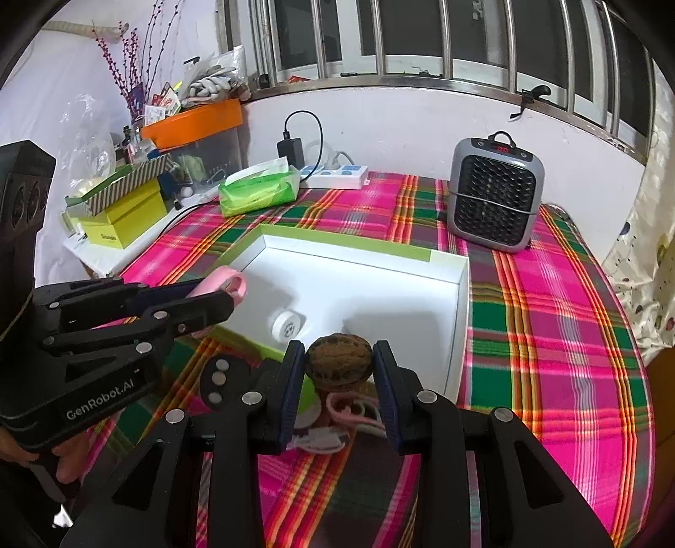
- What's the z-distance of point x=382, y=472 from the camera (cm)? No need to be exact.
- ~13 cm
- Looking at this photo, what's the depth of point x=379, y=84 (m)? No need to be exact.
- ~0.42 m
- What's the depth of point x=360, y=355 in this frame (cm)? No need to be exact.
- ~11 cm
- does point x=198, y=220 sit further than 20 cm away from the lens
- yes
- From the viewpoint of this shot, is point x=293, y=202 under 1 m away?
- yes
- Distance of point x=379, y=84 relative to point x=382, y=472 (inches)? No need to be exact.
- ~24 in
